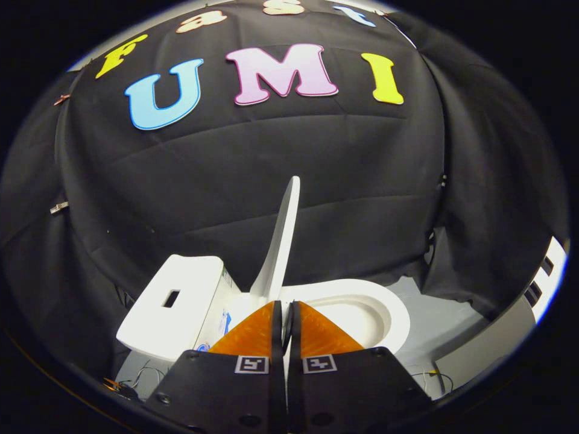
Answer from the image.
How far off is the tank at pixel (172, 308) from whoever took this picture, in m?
0.320 metres

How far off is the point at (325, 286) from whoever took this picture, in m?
0.572 metres

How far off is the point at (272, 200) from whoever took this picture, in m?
0.707 metres

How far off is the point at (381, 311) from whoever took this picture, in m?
0.461 metres

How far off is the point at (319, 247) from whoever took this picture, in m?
0.826 metres

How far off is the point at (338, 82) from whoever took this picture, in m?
0.543 metres

